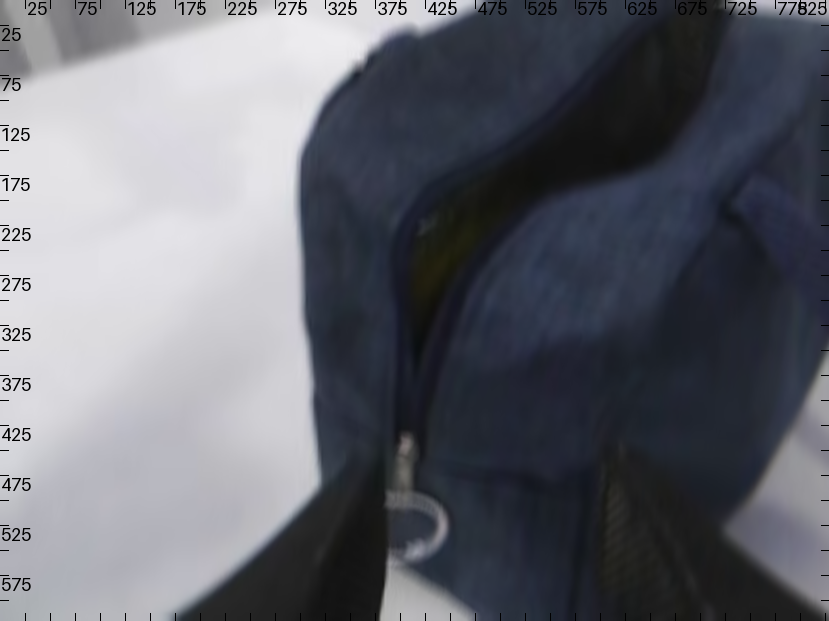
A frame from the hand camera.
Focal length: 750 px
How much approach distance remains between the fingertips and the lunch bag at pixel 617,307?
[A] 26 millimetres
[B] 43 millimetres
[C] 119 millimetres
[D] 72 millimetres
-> D
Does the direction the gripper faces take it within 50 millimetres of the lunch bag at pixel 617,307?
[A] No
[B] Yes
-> B
